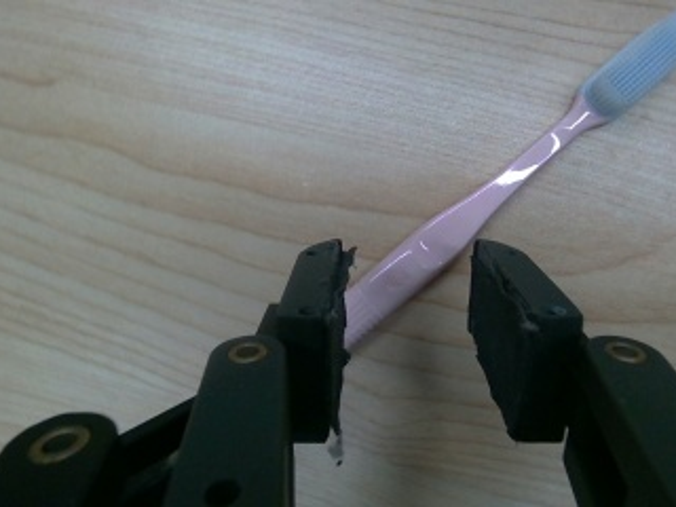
### Which lies at a shorter distance from the camera: the spot at pixel (491, 275) or the spot at pixel (186, 205)?
the spot at pixel (491, 275)

### Estimate how far from the lens the spot at pixel (235, 286) is. Measure in cm.
13.9 cm

### Is the spot at pixel (7, 265) at a shallower depth than the spot at pixel (497, 434)? Answer yes or no.
no

